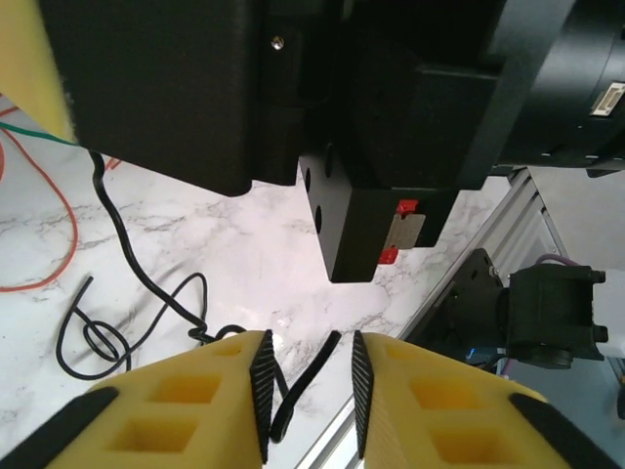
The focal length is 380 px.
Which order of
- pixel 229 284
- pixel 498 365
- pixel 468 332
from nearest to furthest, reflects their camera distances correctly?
pixel 229 284, pixel 468 332, pixel 498 365

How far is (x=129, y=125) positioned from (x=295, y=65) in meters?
0.033

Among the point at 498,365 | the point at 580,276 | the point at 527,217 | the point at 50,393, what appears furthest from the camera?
the point at 527,217

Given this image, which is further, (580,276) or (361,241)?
(580,276)

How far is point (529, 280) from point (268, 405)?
32.6 cm

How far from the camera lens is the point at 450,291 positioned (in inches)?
16.83

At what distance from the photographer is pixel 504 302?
0.361m

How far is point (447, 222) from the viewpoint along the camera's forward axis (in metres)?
0.461

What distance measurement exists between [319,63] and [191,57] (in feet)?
0.079

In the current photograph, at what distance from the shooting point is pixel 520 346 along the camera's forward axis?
331mm

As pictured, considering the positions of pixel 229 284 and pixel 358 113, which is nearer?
pixel 358 113

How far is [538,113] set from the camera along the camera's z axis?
81 millimetres

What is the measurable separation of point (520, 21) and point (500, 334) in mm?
373

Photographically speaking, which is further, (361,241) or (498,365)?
(498,365)

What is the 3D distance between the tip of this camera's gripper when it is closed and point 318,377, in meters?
0.243

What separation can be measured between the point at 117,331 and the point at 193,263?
0.066 metres

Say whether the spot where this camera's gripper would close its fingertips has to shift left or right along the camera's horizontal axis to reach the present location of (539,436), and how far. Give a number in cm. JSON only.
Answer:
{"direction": "right", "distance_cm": 3.2}

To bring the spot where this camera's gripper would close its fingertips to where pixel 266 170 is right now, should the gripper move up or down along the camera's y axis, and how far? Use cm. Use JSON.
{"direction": "up", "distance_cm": 4.4}

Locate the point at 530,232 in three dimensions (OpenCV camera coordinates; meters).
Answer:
(0.338, -0.002, 0.580)

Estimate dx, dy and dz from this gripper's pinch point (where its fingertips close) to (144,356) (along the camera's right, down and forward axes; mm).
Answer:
(-110, 50, 152)

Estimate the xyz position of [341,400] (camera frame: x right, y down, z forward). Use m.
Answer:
(0.027, 0.144, 0.330)

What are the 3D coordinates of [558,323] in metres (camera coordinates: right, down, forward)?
(0.203, 0.074, 0.310)

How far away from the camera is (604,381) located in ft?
2.127

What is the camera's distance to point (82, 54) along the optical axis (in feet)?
0.201

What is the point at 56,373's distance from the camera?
219mm

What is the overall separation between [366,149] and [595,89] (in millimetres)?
55

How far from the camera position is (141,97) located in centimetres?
6.7
